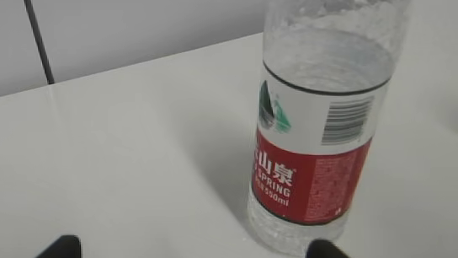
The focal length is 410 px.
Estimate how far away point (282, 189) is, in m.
0.222
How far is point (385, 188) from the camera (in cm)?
29.7
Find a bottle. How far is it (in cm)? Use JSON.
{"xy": [338, 11], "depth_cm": 17.2}
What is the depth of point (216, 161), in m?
0.330
